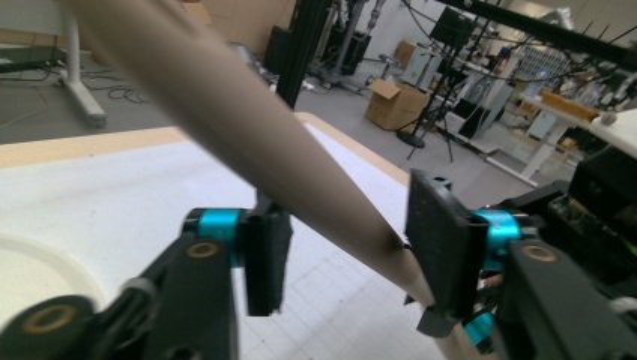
The actual distance between pixel (463, 71) and pixel (292, 323) is close to 14 ft.
Pixel (466, 84) sits 12 ft from the camera.
The camera is separated from pixel (574, 84) by 12 ft.
Comparing how far pixel (541, 95) and pixel (292, 323) are from the camera, the farther is pixel (541, 95).
The depth gap between pixel (220, 32) and the farther pixel (463, 71) is 3 ft.
The camera is separated from pixel (83, 83) by 6 ft.
Pixel (541, 95) lies at a distance from pixel (574, 84) of about 3 ft.
